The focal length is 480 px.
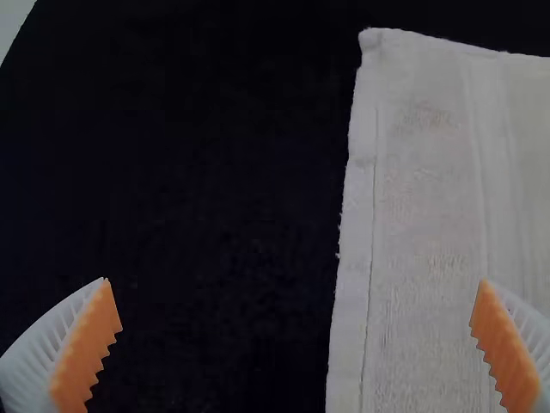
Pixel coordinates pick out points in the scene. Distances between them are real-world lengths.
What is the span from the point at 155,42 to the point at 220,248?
0.484ft

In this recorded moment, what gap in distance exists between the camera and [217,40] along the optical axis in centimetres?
26.2

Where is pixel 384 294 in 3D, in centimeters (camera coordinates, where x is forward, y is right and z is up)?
(19.1, 3.5, -3.3)

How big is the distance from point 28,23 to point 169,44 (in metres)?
0.160

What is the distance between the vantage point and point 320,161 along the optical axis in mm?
221

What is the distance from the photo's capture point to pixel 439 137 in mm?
223

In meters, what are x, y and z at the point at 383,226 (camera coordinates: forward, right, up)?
(0.205, 0.036, -0.005)

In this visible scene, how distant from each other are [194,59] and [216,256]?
12.3cm

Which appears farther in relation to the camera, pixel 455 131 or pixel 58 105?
pixel 58 105

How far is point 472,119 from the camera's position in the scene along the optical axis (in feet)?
0.748

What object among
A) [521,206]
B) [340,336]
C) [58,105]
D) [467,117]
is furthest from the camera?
[58,105]

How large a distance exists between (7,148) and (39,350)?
206 millimetres

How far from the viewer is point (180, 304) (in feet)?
0.635

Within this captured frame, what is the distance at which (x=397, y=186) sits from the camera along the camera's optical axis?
8.36 inches

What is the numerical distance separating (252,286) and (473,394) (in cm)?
10.5

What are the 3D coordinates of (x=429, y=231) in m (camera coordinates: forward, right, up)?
(0.203, 0.057, -0.007)

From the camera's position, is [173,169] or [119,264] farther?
[173,169]

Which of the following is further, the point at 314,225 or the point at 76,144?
the point at 76,144

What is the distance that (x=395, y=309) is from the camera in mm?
188

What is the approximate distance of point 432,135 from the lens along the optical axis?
22.4 centimetres

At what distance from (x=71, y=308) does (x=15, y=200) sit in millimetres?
156

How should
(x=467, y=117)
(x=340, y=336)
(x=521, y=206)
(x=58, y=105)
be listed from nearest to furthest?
(x=340, y=336) → (x=521, y=206) → (x=467, y=117) → (x=58, y=105)

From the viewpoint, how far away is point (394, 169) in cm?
21.6
